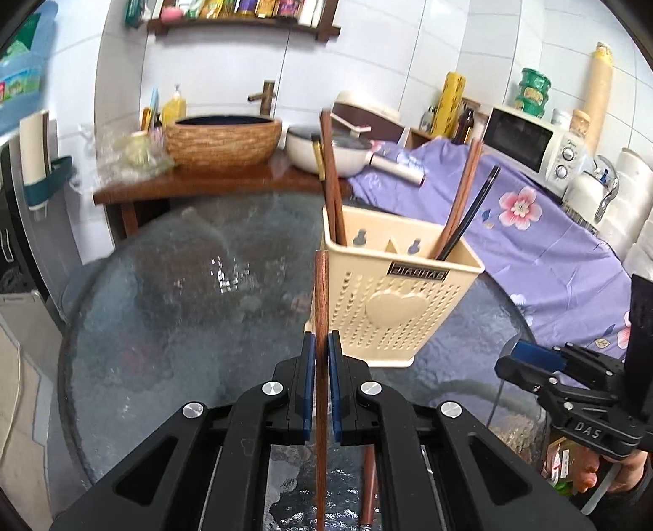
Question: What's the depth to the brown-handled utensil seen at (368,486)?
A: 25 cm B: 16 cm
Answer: B

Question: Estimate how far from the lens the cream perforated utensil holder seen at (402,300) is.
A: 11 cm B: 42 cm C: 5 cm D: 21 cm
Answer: D

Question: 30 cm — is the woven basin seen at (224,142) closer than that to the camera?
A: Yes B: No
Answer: B

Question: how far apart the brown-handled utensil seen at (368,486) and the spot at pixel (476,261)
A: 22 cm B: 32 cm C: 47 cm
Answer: A

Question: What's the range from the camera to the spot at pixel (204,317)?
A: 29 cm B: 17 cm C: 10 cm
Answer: A

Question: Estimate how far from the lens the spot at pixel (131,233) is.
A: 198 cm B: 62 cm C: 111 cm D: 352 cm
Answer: B

